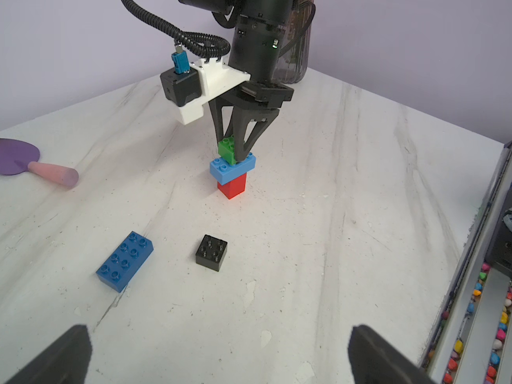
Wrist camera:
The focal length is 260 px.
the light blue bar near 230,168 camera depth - 383 mm
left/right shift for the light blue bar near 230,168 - right by 7 mm
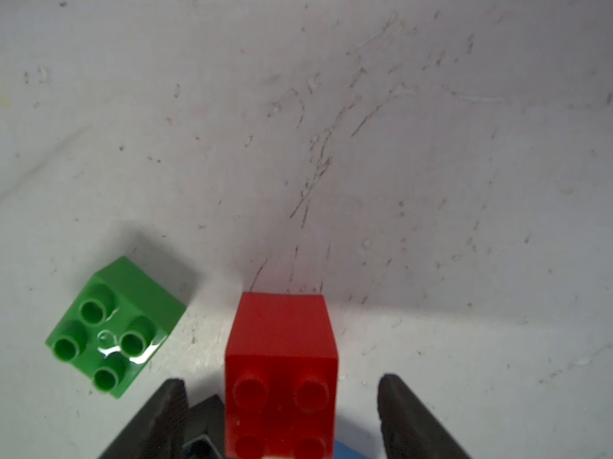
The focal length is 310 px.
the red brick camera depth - 87 mm
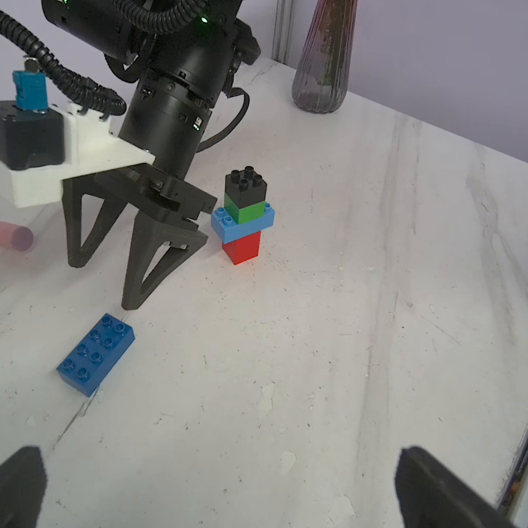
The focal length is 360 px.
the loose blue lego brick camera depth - 316 mm
